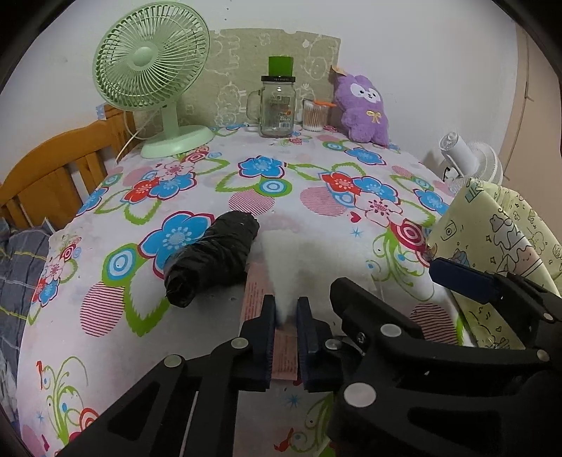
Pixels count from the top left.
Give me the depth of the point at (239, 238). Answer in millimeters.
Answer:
I'd estimate 172 millimeters.
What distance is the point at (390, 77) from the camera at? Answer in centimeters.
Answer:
45.3 centimeters or so.
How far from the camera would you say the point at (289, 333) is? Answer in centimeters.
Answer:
The point at (289, 333) sits about 12.9 centimeters away.
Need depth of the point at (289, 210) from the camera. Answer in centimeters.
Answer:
About 24.1 centimeters from the camera.
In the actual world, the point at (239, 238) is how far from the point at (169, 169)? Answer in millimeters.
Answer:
About 247 millimeters, straight-line.
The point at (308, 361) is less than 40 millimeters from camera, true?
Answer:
No
